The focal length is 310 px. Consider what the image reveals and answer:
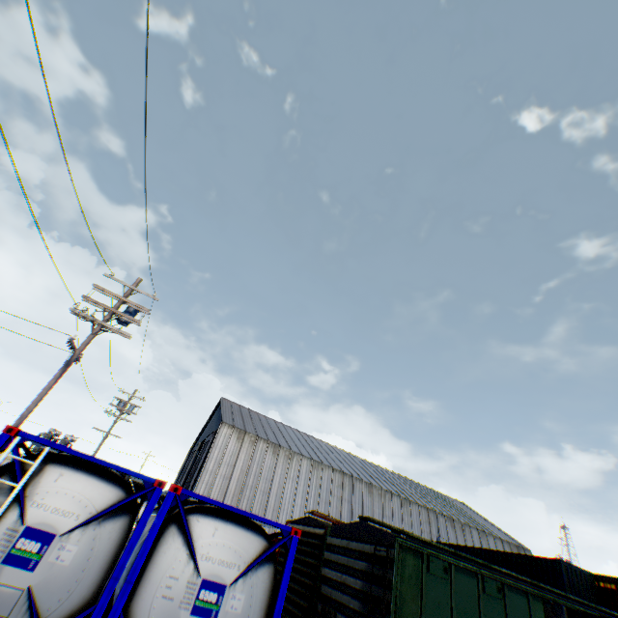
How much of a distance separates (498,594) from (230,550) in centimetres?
680

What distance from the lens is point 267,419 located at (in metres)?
46.1

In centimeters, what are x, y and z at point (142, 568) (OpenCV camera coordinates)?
(-299, 465, 554)

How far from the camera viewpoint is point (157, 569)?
5.57 meters

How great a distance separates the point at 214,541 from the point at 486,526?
55088 millimetres

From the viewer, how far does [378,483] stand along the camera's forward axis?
39.6m

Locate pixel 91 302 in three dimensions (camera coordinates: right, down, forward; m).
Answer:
(-8.76, -0.25, 12.43)

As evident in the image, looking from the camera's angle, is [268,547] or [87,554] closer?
[87,554]

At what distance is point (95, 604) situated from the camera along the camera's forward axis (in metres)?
5.00

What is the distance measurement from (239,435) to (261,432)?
3884 mm

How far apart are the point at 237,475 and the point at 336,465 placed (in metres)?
13.3

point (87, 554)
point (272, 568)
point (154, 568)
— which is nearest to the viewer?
point (87, 554)

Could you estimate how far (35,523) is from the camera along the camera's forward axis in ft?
16.7

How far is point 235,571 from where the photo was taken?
595 centimetres

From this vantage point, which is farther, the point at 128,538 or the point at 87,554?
the point at 128,538

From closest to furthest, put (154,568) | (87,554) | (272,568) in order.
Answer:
(87,554)
(154,568)
(272,568)

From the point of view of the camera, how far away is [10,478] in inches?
209

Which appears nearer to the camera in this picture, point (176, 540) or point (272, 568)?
point (176, 540)

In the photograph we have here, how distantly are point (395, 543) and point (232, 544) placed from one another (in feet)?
12.1

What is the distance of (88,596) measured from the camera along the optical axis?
5078 mm

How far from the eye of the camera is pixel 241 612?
5727 mm

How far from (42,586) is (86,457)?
1.82m

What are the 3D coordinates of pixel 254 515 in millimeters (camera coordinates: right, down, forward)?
(-1150, 4345, 6512)
